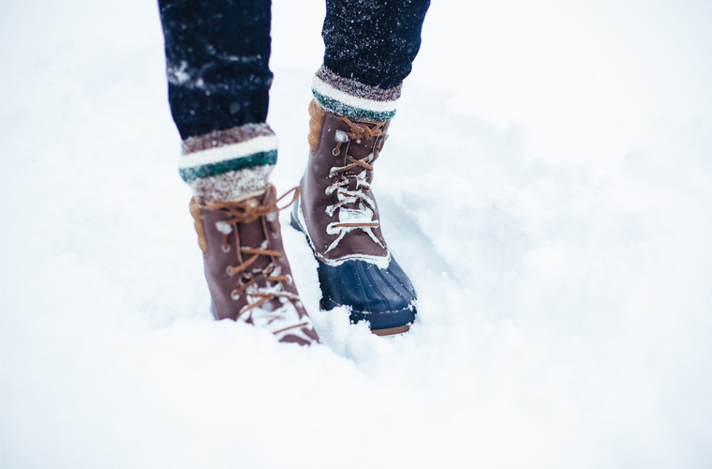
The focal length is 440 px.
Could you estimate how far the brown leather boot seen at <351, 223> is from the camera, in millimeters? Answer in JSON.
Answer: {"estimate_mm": 565}
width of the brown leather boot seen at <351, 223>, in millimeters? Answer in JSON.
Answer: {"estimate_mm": 93}
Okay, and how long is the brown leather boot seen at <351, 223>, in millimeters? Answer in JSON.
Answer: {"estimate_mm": 308}
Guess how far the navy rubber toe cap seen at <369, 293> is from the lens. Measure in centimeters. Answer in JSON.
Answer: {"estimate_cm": 53.2}
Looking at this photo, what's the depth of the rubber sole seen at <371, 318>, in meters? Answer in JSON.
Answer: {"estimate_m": 0.525}
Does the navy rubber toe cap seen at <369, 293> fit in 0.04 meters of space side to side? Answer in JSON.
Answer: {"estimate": false}
